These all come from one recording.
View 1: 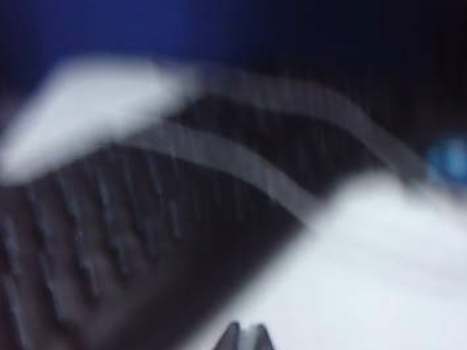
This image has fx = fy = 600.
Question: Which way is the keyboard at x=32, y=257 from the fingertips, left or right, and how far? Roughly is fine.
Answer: 120 millimeters to the left

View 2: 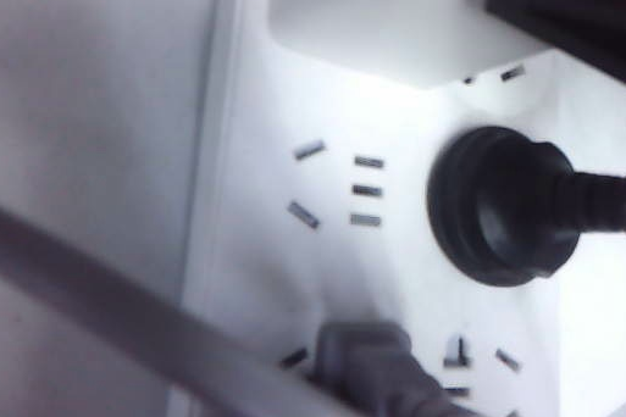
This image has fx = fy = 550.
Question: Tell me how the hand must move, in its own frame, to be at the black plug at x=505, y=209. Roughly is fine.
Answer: 41 millimeters to the right, then 14 millimeters up, then 32 millimeters forward

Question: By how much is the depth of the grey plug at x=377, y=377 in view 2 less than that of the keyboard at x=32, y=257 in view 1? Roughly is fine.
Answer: 185 millimeters

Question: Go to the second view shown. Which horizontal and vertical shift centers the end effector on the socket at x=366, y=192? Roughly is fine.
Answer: 12 millimeters to the right, then 17 millimeters up

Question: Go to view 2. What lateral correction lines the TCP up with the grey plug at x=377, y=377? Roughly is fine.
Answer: 14 millimeters to the right

